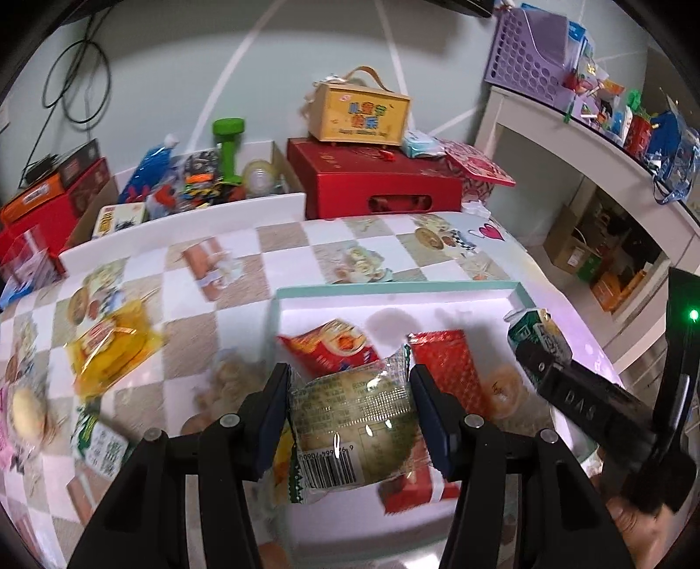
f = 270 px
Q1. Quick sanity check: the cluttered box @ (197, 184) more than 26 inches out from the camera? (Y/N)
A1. N

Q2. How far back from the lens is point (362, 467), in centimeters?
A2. About 9.0 centimeters.

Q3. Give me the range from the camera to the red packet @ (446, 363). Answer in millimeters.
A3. Estimated at 232 millimeters.

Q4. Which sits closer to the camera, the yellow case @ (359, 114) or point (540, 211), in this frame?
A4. I'd say the yellow case @ (359, 114).

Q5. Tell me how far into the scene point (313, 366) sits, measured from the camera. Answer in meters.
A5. The camera is 0.176 meters from point (313, 366).

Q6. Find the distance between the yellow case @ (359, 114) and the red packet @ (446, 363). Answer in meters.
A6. Around 0.517 meters, point to point.

